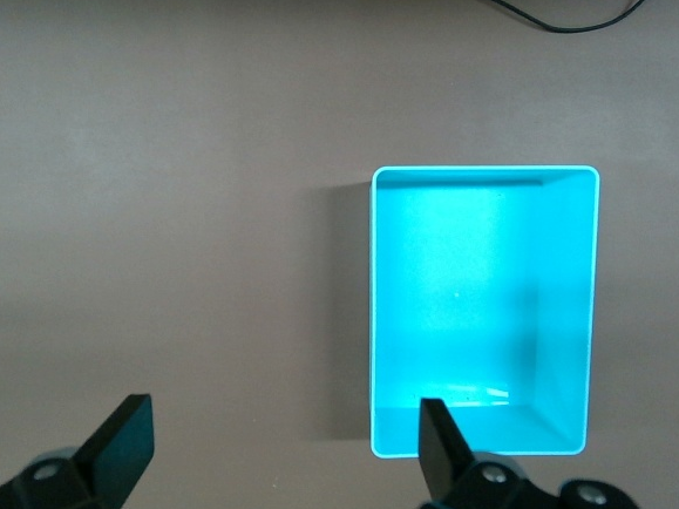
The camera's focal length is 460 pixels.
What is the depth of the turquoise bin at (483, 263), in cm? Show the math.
Real span ≈ 25.5 cm
Edge pixels: (371, 311), (591, 311)
Span in pixels = 591 - 371 = 220 px
Distance from the camera = focal length · real span / span in pixels = 460 · 25.5 / 220 = 53.3 cm
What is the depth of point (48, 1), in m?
0.55
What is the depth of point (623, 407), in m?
0.60
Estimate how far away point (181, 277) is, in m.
0.58
